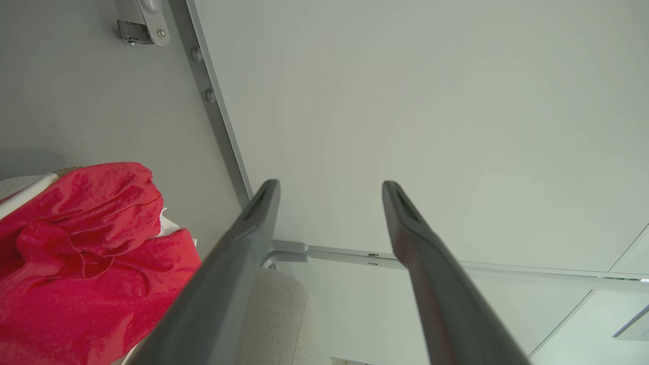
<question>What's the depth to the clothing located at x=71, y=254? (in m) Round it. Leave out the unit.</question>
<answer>0.29</answer>
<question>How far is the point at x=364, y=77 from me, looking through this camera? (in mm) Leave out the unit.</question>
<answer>548</answer>
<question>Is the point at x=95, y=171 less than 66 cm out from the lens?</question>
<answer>Yes.</answer>
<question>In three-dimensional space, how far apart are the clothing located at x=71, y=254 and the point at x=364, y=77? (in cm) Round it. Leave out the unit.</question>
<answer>57</answer>
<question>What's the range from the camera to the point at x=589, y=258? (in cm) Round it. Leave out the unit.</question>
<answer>71</answer>
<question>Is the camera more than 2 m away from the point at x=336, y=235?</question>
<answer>No.</answer>
